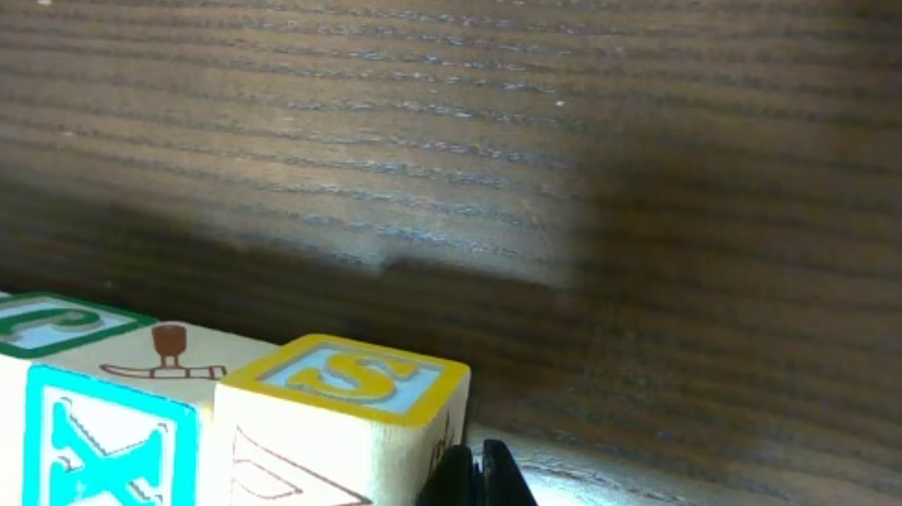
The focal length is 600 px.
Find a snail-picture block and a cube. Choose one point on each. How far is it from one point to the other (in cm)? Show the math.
Snail-picture block: pixel (341, 412), depth ≈ 7.9 cm
Cube: pixel (122, 390), depth ≈ 8.8 cm
Gap in the image plane ≈ 3.4 cm
Depth gap = 8.8 - 7.9 = 0.9 cm
Total distance = sqrt(gap in the image plane^2 + depth gap^2) = sqrt(3.4^2 + 0.9^2) = 3.5 cm
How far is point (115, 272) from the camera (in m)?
0.12
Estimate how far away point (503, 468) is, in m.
0.09
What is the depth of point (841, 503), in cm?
9.5
